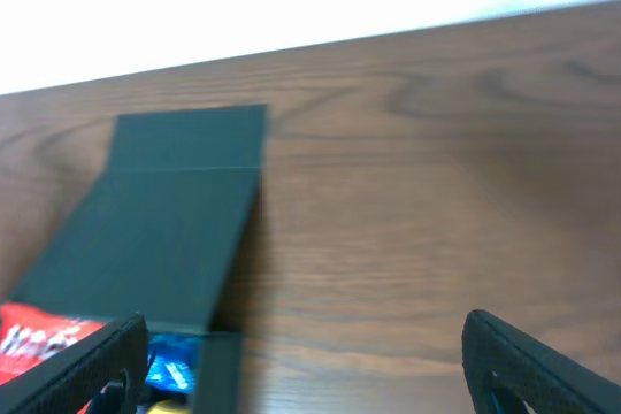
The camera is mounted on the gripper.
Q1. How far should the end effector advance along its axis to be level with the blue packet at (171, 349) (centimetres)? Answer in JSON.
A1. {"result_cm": 16.8}

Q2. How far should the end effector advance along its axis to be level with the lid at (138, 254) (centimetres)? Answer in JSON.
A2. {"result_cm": 21.6}

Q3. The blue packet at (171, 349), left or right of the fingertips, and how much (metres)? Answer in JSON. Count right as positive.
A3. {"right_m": -0.112}

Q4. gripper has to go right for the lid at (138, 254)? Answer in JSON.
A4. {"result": false}

